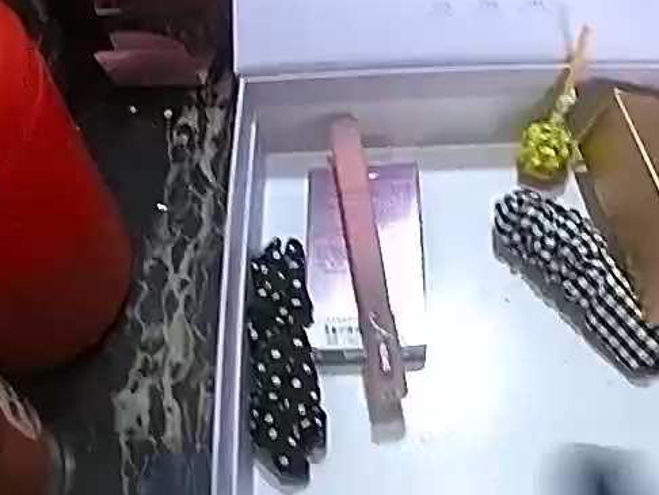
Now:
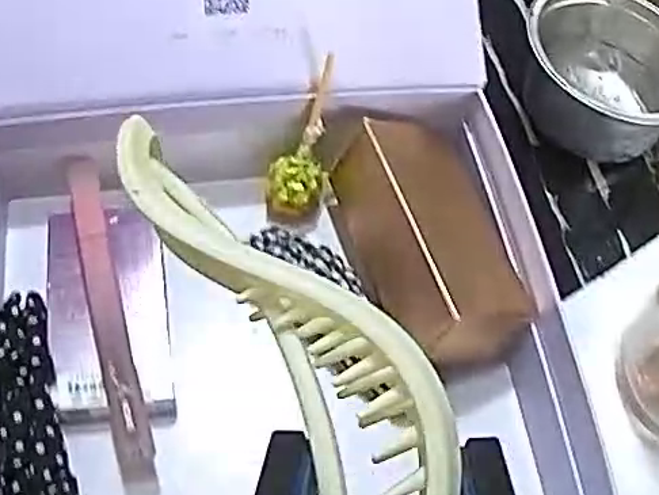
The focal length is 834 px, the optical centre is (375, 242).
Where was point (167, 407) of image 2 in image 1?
[418, 353]
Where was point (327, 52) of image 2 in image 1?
[582, 25]
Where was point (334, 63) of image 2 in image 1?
[589, 36]
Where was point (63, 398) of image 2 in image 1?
[319, 338]
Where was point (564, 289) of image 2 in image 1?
out of view
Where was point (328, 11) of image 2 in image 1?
out of view
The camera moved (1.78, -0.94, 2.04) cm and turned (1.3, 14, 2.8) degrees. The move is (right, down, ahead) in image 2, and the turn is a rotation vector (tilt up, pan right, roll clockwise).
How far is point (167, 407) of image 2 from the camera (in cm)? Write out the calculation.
In image 1: (418, 353)
Lens distortion: too large to triangulate
Estimated depth ≈ 31.1 cm
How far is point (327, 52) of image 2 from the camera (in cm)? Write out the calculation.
In image 1: (582, 25)
Lens distortion: too large to triangulate
Estimated depth ≈ 33.9 cm
